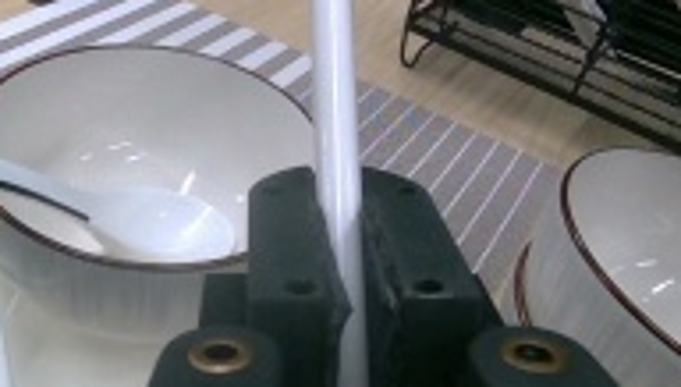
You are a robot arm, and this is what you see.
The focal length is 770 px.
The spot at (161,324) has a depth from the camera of 213 mm.
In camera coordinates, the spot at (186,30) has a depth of 456 mm.
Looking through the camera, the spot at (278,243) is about 89 mm away.
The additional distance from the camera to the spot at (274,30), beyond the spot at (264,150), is 207 mm.
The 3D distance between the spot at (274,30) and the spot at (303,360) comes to 424 mm.
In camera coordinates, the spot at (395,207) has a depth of 97 mm.
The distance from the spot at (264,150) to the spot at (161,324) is 85 mm.
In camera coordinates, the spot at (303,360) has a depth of 79 mm.
